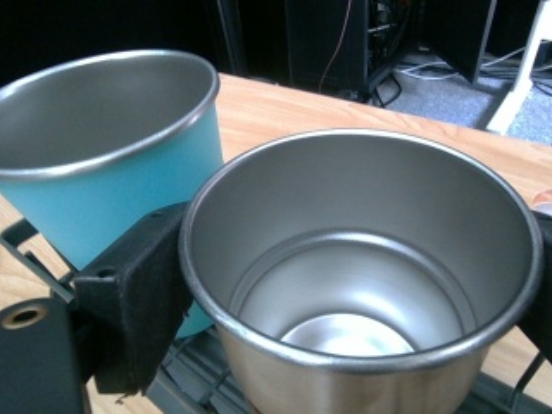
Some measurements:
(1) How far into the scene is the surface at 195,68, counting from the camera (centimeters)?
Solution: 15.0cm
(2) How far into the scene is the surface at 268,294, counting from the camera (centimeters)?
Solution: 12.8cm
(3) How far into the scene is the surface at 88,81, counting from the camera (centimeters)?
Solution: 16.3cm
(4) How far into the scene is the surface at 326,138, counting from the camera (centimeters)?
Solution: 10.9cm
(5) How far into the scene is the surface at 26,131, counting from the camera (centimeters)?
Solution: 15.1cm
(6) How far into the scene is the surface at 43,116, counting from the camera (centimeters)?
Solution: 15.6cm
